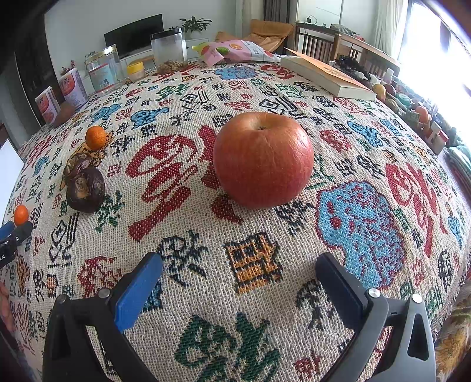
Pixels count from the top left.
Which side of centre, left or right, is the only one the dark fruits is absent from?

Right.

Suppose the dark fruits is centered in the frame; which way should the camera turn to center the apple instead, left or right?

Right.

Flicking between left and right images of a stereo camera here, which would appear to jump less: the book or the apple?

The book.

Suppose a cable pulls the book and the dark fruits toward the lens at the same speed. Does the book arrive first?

No.

